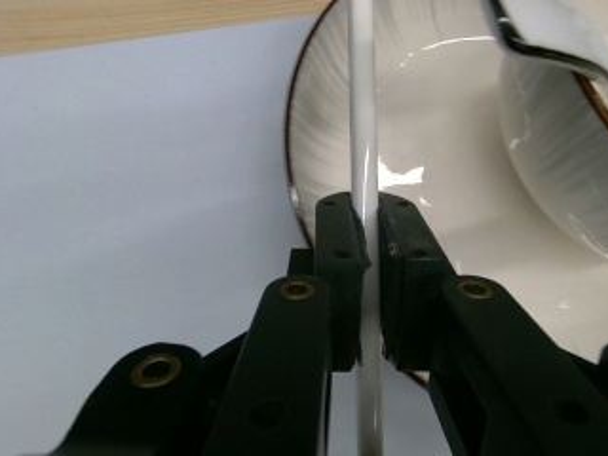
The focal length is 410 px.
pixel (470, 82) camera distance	16 cm
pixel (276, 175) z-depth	15 cm
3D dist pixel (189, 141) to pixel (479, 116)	11 cm
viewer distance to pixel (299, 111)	13 cm
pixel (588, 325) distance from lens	13 cm
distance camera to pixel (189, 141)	15 cm
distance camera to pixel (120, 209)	15 cm
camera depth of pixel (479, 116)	16 cm
